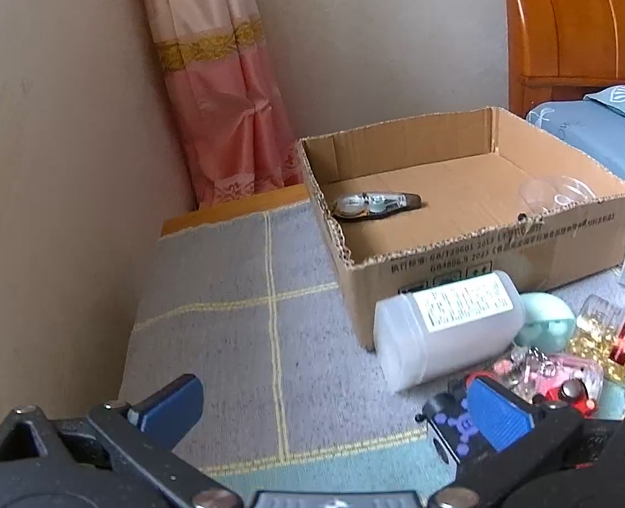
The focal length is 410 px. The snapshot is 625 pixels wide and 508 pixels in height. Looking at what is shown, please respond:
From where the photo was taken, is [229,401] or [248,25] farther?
[248,25]

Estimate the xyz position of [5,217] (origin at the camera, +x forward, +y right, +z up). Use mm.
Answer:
(275, -257, 35)

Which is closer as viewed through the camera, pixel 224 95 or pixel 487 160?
pixel 487 160

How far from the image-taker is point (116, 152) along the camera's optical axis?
531 mm

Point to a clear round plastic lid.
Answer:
(557, 192)

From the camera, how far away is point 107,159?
0.502 m

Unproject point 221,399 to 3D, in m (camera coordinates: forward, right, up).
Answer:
(0.269, -0.064, -0.099)

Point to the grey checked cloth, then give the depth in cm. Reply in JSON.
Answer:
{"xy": [241, 330], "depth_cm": 32.0}

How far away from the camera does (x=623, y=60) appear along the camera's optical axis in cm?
90.5

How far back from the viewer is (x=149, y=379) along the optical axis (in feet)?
0.951

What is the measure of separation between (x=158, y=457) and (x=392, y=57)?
3.937ft

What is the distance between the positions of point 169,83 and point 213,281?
57.7 centimetres

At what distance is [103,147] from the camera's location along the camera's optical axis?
493 millimetres

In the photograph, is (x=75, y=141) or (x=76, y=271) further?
(x=75, y=141)

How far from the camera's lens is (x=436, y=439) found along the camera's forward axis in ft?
0.654

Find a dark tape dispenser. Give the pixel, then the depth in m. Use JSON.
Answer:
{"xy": [377, 204], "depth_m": 0.392}

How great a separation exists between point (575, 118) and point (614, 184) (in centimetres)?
78.2

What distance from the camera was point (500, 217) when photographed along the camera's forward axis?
14.14 inches

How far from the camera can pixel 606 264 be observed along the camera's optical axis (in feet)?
0.937

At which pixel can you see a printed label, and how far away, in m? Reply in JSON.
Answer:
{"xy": [464, 302], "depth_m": 0.220}

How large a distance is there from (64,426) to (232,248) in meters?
0.337
